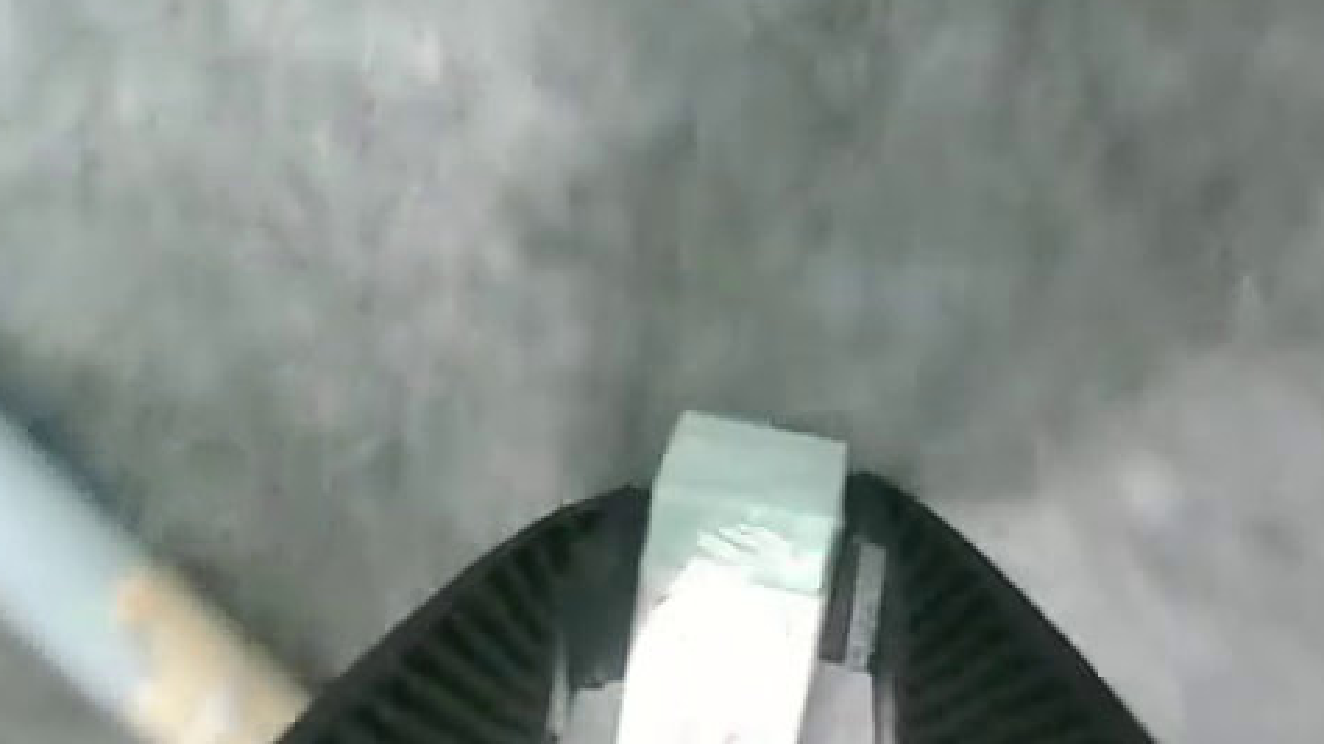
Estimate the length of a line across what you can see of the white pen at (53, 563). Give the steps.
Actual span ≈ 1.4 cm
Endpoints: (1, 622), (101, 511)
Span in pixels = sqrt((101 - 1)^2 + (622 - 511)^2) = 149 px
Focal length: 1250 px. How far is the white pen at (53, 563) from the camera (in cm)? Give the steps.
Depth = focal length * actual span / span in pixels = 1250 * 1.4 / 149 = 11.7 cm
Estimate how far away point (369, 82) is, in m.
0.110
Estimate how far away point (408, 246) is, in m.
0.116
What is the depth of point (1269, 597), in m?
0.130
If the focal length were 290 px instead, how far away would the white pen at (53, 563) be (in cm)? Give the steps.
Depth = focal length * actual span / span in pixels = 290 * 1.4 / 149 = 2.7 cm
